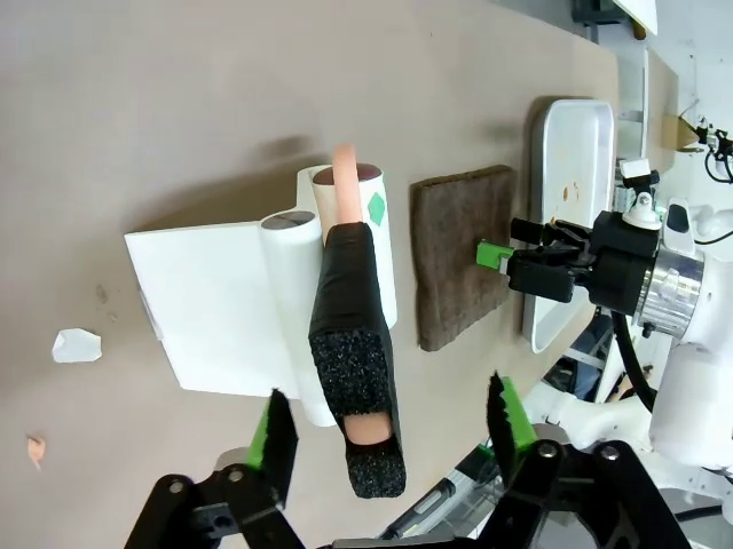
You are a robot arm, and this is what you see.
Input: Check: point column 552, row 357 nearer than 100 centimeters to camera? Write 1 for yes and 0 for no.
Output: 1
Input: Check: point column 582, row 340 nearer than 300 centimeters to camera? Write 1 for yes and 0 for no.
Output: 1
Input: Check: point column 432, row 413 nearer than 30 centimeters to camera? Write 1 for yes and 0 for no.
Output: 0
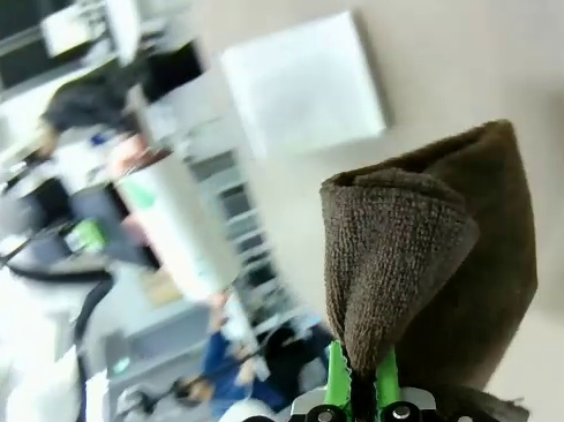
Input: Check: point column 375, row 77 nearer than 50 centimeters to camera? Write 1 for yes and 0 for no.
Output: 1
Input: Check: point column 415, row 203 nearer than 5 centimeters to camera? Write 1 for yes and 0 for no.
Output: 0
Input: Check: point column 5, row 74 nearer than 190 centimeters to camera? Write 1 for yes and 0 for no.
Output: 0
